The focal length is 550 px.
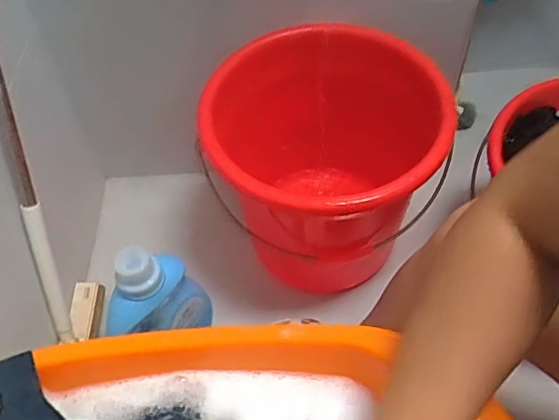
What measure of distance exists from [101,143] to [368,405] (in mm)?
933

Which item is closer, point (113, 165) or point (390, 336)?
point (390, 336)

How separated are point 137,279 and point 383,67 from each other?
0.541m

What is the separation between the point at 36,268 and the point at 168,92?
1.465 ft

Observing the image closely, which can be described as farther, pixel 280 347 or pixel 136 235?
pixel 136 235

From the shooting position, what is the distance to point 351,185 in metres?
1.168

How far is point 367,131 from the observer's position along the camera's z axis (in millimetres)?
1080

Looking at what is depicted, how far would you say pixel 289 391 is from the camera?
496mm

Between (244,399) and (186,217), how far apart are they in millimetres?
811

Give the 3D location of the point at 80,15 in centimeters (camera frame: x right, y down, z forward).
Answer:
(-33.0, -32.2, 91.6)

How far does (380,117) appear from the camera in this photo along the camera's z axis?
1060mm

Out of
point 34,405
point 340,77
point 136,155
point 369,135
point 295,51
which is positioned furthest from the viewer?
point 136,155

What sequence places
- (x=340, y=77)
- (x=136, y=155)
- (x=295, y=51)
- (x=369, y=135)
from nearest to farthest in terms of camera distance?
(x=295, y=51) < (x=340, y=77) < (x=369, y=135) < (x=136, y=155)

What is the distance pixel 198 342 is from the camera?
485mm

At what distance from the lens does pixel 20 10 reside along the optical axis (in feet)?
2.994

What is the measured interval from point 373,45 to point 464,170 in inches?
16.88

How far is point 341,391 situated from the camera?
490 mm

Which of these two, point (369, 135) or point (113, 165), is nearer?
point (369, 135)

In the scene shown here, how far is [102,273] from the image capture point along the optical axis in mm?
1264

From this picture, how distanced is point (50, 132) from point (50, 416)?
0.856 meters

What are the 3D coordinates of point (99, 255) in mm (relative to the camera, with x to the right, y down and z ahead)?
(-414, 105, 1267)

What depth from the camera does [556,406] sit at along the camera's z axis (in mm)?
798

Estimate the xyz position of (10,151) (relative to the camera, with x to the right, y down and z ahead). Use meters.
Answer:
(-0.384, -0.084, 0.787)
